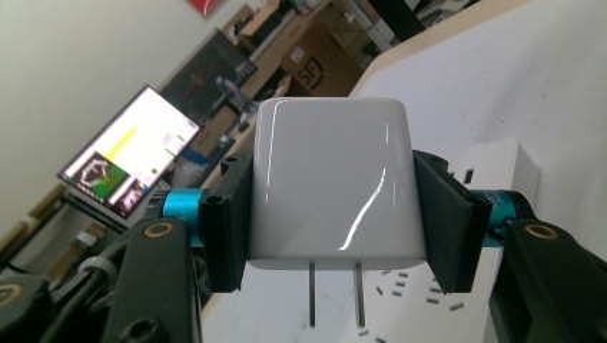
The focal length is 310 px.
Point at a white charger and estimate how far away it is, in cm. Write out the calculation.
Pixel: (335, 220)
Endpoints: (252, 212), (420, 212)
Size in pixels = 420 - 252 = 168 px
True size: about 4.8 cm
Depth = focal length * true size / size in pixels = 310 * 4.8 / 168 = 8.9 cm
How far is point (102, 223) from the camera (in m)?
2.759
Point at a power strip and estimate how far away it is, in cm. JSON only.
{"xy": [255, 315], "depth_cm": 34.7}
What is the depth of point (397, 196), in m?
0.090
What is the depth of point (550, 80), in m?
0.250
